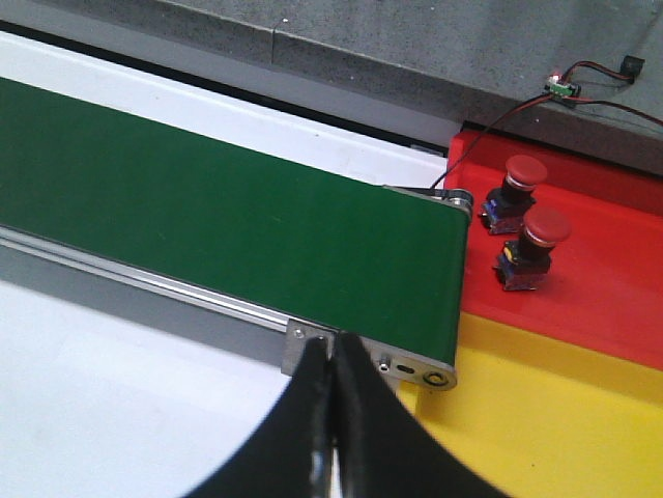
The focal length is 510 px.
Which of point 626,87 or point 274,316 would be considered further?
point 626,87

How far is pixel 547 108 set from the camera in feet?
1.67

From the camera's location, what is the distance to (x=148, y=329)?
388 mm

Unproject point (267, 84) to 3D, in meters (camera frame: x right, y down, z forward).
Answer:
(-0.069, -0.175, 0.589)

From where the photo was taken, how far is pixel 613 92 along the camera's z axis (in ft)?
1.81

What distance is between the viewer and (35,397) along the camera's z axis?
34.2 centimetres

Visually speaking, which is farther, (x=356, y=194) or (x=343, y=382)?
(x=356, y=194)

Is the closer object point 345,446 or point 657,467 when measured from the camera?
point 345,446

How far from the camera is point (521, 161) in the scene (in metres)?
0.47

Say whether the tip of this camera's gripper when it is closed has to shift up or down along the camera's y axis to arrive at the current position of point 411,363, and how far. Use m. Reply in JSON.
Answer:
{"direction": "down", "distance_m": 0.049}

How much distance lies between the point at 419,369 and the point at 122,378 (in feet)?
0.67

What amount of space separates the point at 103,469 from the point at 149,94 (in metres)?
0.41

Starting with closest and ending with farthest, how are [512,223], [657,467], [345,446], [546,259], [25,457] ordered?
[345,446], [25,457], [657,467], [546,259], [512,223]

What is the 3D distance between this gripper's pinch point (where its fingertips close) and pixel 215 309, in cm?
24.2

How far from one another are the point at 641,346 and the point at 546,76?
291mm

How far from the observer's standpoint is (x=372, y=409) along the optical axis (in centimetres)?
8.1

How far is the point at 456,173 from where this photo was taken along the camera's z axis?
20.75 inches

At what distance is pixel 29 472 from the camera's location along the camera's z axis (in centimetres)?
31.2

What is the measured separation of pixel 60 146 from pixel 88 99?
0.600 ft

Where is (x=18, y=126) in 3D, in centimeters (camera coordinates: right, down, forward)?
(-25.0, -9.0, 41.6)

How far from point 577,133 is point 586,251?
0.12m

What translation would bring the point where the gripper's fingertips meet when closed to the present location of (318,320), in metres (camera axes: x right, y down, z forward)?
(-0.009, 0.022, 0.216)

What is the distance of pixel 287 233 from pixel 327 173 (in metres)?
0.08

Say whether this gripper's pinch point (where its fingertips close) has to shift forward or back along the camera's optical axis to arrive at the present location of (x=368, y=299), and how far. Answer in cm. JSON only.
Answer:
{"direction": "forward", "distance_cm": 23.3}

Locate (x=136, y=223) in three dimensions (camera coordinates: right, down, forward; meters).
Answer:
(-0.137, -0.010, 0.365)

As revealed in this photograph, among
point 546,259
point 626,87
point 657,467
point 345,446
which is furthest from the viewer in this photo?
point 626,87

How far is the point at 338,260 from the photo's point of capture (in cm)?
36.9
